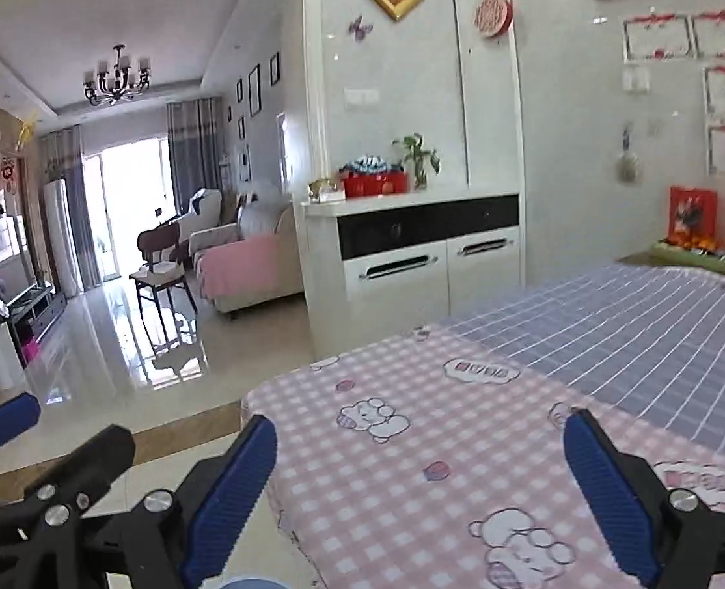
sensor-to-spot at pixel (430,538) distance	0.25 metres
the spot at pixel (474,194) distance to camera	1.53 metres
depth reading for the spot at pixel (280,212)	3.17 metres
